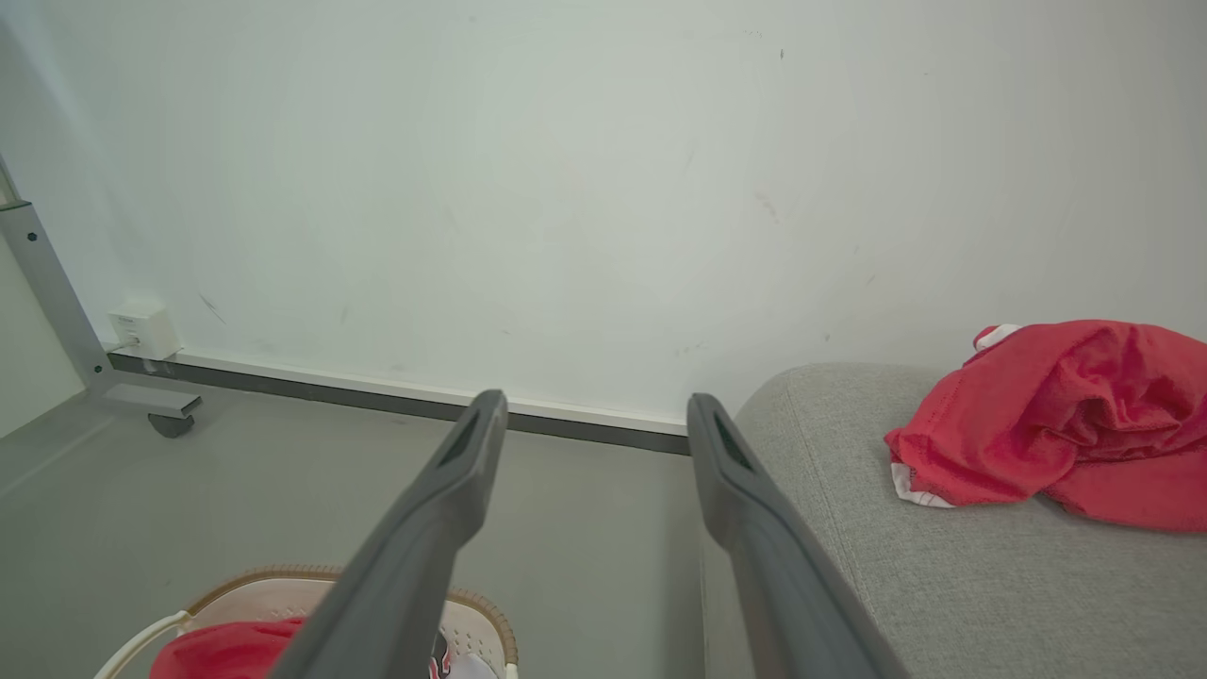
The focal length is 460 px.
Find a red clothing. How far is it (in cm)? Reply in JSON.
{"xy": [1066, 418], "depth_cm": 24.4}
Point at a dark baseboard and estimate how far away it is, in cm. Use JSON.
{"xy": [655, 441], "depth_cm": 79.9}
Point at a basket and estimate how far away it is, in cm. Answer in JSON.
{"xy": [274, 592], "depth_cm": 42.2}
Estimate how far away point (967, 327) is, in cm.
62.3
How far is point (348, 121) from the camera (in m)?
0.600
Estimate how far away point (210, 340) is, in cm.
83.2
